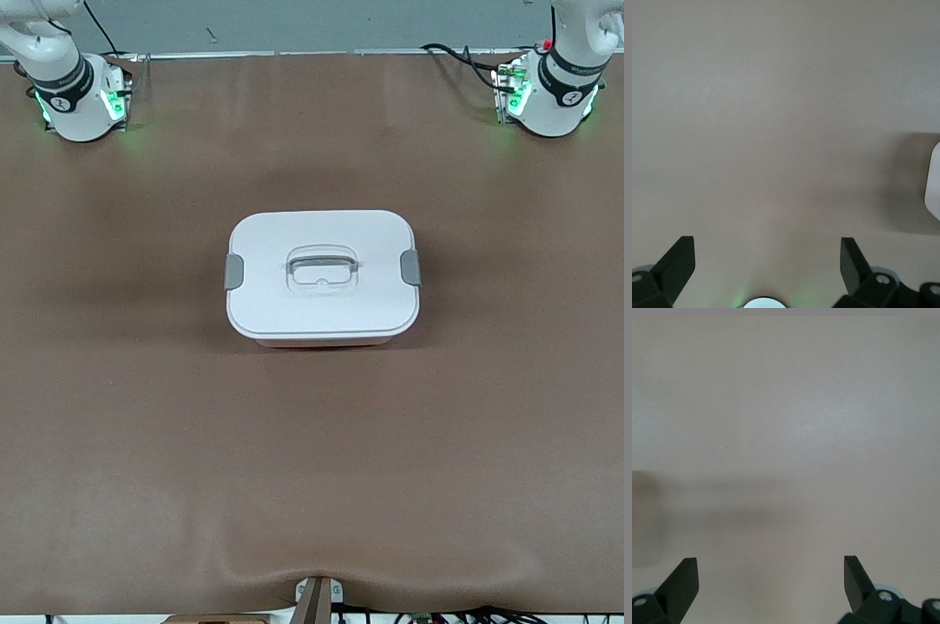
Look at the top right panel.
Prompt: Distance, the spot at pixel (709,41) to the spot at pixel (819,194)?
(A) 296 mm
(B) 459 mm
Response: (B)

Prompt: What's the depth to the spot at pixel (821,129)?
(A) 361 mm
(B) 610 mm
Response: (B)

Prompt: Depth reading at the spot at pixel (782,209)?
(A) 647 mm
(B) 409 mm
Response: (A)

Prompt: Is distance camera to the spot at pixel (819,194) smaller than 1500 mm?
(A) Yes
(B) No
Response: (A)

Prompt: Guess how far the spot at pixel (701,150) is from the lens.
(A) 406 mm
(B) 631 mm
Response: (B)

